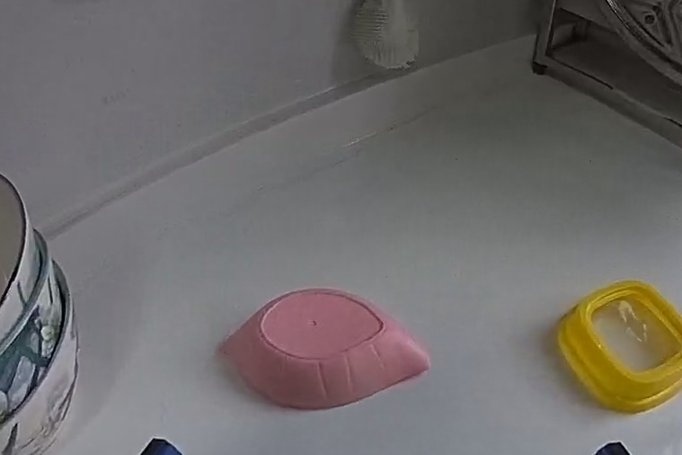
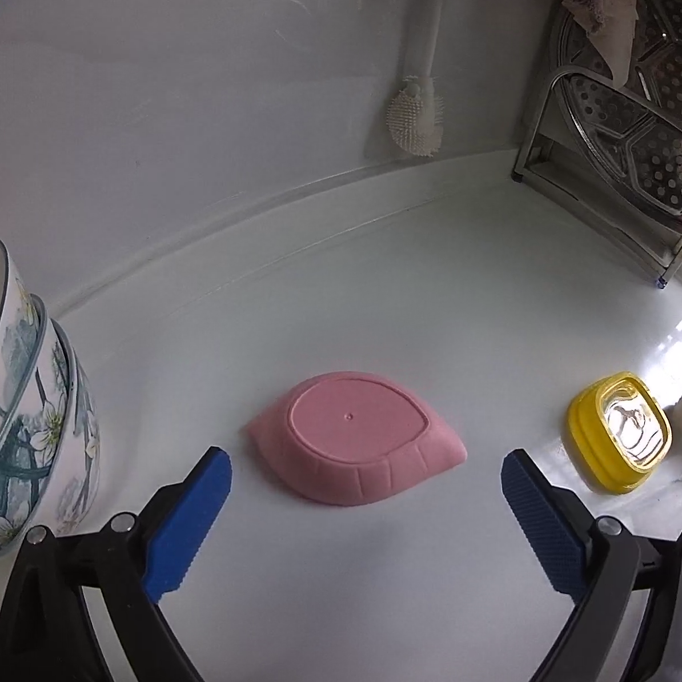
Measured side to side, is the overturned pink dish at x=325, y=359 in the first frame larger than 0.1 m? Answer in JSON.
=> {"estimate": false}
